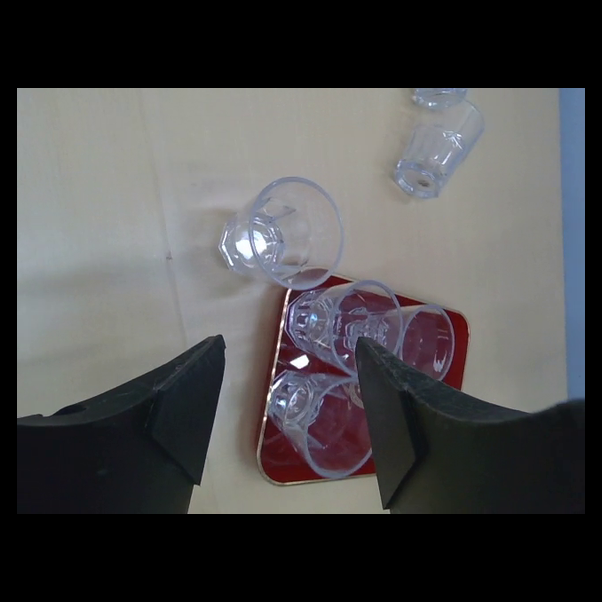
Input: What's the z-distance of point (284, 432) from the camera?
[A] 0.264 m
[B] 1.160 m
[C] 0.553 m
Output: [A]
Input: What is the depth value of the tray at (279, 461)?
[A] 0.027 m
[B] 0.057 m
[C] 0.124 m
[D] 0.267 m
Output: [D]
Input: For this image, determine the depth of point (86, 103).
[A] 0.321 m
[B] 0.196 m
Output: [B]
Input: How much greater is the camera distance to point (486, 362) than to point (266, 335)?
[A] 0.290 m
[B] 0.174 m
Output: [B]
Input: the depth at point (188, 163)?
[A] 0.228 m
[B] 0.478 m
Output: [A]
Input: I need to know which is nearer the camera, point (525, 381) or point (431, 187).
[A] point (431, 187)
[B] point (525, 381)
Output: [A]
